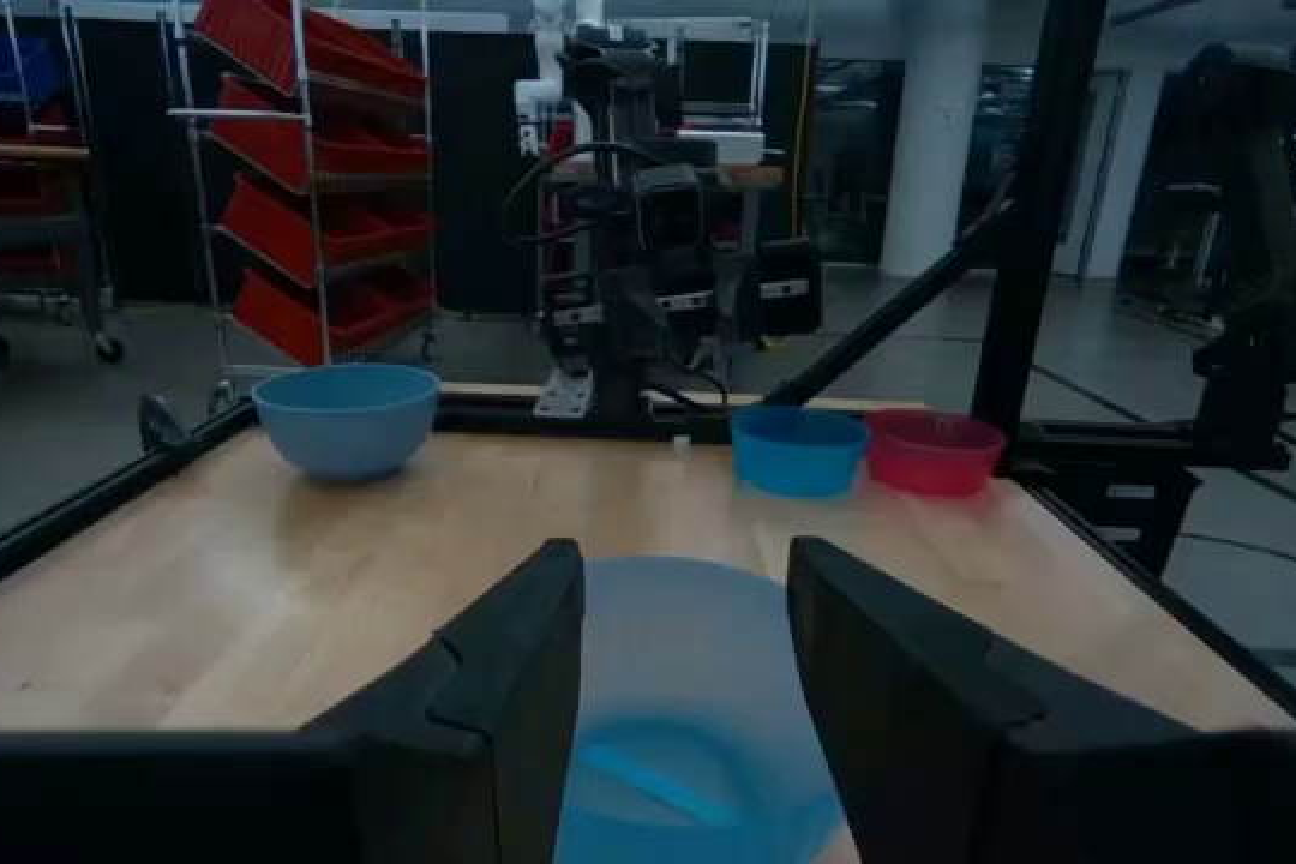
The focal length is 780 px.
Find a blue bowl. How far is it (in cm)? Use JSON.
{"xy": [346, 416], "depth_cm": 59.4}
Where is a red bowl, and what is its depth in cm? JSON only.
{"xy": [934, 452], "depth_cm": 63.7}
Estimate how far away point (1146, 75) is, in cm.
456.2
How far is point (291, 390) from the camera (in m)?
0.66
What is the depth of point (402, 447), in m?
0.63
